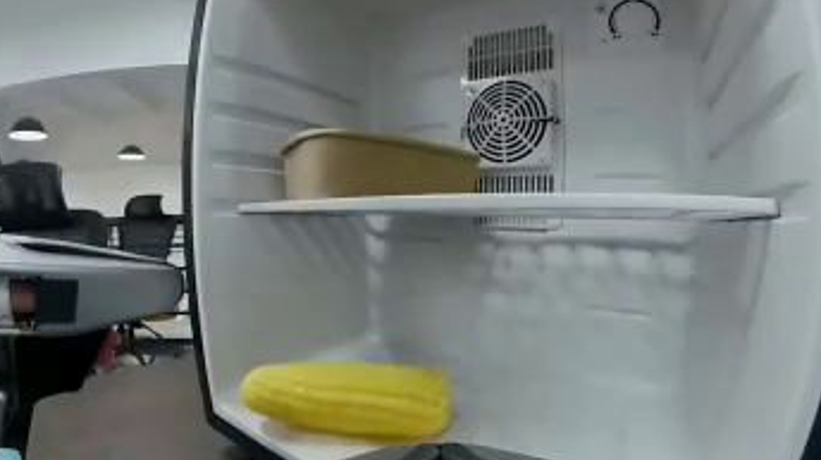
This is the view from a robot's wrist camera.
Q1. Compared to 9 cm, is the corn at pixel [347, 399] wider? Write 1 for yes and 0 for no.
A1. 0

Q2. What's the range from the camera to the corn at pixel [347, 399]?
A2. 9 in.

